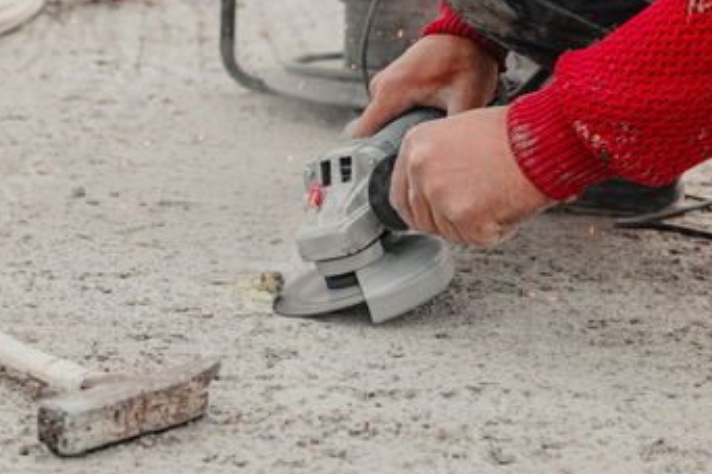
### how far between the angle grinder at pixel (363,233) and the black shoe at pixel (625,198)
Approximately 34.6 centimeters.

### Work out whether the black shoe at pixel (625,198) or the angle grinder at pixel (363,233) is the more distant one.
It's the black shoe.

### At what distance from the camera does the grinder cutting disc at pixel (375,283) appear?
The depth is 118.7 centimeters.

### Which of the two, the surface at (596,142) or the surface at (581,254), is further from the camera?
The more distant is the surface at (581,254).

